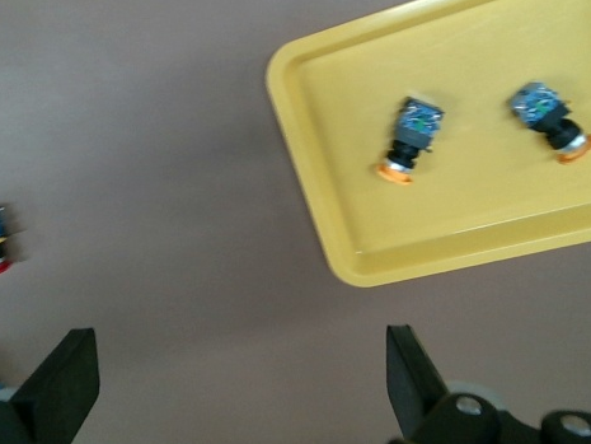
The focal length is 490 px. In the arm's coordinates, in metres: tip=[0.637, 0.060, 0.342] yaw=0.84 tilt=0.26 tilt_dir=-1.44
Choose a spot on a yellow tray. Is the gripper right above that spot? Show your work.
Yellow tray: pixel (575, 20)
Going straight down, the gripper lands at: (319, 110)
Error right in the picture ≈ 0.224 m
Error up in the picture ≈ 0.087 m
Picture right, in the arm's axes = (cos(yaw), sin(yaw)) = (cos(0.84), sin(0.84)) = (0.667, 0.745)
Picture up, in the arm's axes = (-sin(yaw), cos(yaw)) = (-0.745, 0.667)
Move = error right × picture right + error up × picture up = 0.224 × (0.667, 0.745) + 0.087 × (-0.745, 0.667) = (0.085, 0.225) m
Goal = tip + move = (0.637, 0.060) + (0.085, 0.225) = (0.722, 0.285) m
Length of the move = √(0.085² + 0.225²) = 0.241 m
Lined up (within 0.02 m)? 0.241 ≥ 0.02, so no
